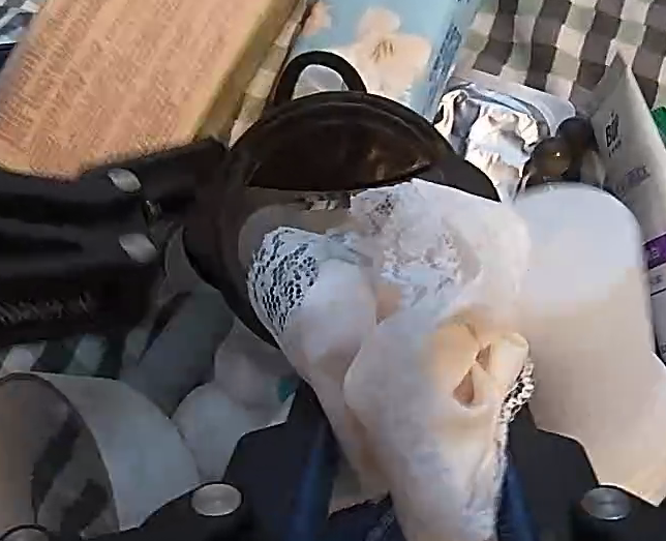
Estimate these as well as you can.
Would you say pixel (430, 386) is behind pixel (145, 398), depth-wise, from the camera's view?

no

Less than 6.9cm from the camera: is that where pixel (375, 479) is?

no

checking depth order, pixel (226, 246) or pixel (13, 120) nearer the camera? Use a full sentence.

In this photo, of pixel (226, 246) and pixel (13, 120), the one closer to the camera is pixel (226, 246).

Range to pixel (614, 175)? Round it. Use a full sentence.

In this image, the depth of pixel (614, 175) is roughly 16cm.

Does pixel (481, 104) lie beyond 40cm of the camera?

no

